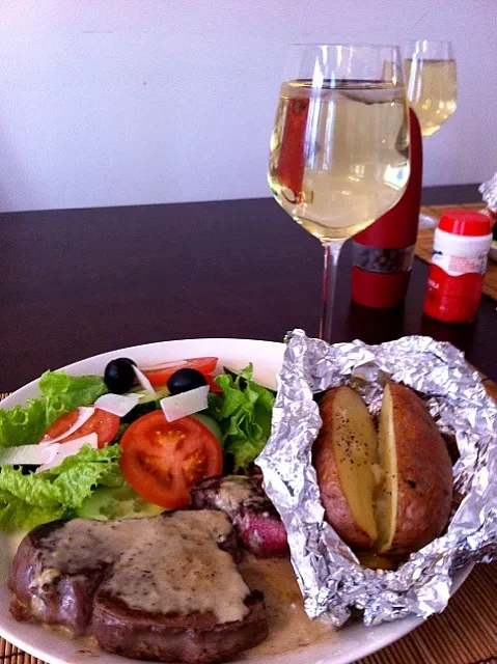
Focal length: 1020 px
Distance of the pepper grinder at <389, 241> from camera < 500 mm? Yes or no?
No.
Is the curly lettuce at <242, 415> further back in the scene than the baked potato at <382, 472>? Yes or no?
Yes.
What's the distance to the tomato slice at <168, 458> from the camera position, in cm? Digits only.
63.1
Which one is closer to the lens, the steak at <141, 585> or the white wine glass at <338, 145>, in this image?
steak
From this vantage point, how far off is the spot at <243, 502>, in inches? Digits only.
22.8
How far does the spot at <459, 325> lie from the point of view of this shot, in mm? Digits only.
771
